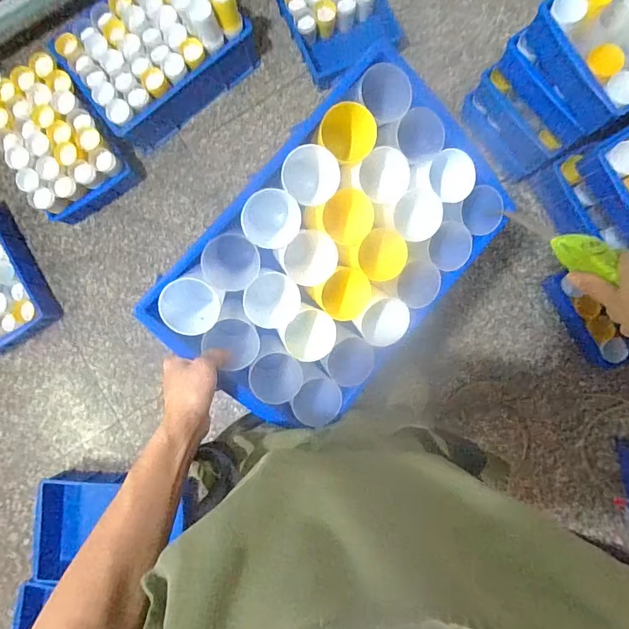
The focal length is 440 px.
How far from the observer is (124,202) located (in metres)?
1.290

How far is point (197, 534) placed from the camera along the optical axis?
245 mm

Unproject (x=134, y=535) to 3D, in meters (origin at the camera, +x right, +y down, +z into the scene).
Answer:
(-0.144, 0.176, 0.367)

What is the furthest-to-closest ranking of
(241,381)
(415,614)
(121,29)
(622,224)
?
(121,29) → (622,224) → (241,381) → (415,614)

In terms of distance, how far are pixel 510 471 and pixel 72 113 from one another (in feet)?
4.911

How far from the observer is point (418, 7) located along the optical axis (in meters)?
1.210

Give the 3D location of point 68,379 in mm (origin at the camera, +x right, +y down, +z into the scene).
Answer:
(-723, 188, 1321)

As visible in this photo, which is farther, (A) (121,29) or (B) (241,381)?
(A) (121,29)

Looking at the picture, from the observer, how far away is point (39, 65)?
1.128m

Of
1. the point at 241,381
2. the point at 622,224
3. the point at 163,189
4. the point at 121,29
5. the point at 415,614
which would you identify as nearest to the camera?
the point at 415,614

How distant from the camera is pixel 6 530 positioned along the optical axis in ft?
4.343

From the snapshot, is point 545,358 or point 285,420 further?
point 545,358

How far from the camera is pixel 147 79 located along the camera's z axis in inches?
43.55

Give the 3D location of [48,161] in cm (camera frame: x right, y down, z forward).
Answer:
(-69.6, -40.4, 114.2)

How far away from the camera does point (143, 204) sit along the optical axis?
1.302 m

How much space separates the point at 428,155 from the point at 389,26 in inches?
34.74

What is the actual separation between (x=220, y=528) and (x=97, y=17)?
1348mm

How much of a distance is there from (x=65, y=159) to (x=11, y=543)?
1.112 m

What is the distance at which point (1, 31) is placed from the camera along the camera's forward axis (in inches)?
48.36

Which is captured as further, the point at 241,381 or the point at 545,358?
the point at 545,358

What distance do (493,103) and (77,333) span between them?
1313mm

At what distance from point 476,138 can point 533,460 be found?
89.0cm

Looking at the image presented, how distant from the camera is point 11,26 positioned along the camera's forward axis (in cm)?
124.6
